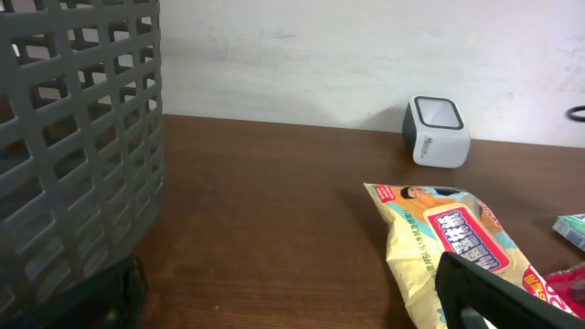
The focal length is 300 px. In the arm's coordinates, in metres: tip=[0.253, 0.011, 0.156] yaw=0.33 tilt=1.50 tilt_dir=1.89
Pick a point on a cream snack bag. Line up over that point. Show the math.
Cream snack bag: at (440, 220)
Spot straight below the gripper: below the picture
Offset right in the picture ≈ 0.165 m
Offset up in the picture ≈ 0.174 m
Picture right, in the arm's axes = (cos(yaw), sin(yaw)) = (cos(0.33), sin(0.33)) = (0.946, 0.324)
Picture up, in the arm's axes = (-sin(yaw), cos(yaw)) = (-0.324, 0.946)
Move = offset right × picture right + offset up × picture up = 0.165 × (0.946, 0.324) + 0.174 × (-0.324, 0.946) = (0.100, 0.218) m
Goal = tip + move = (0.253, 0.011) + (0.100, 0.218) = (0.353, 0.229) m
Length of the move = √(0.100² + 0.218²) = 0.240 m
Already lined up (within 0.02 m)? 0.240 ≥ 0.02, so no
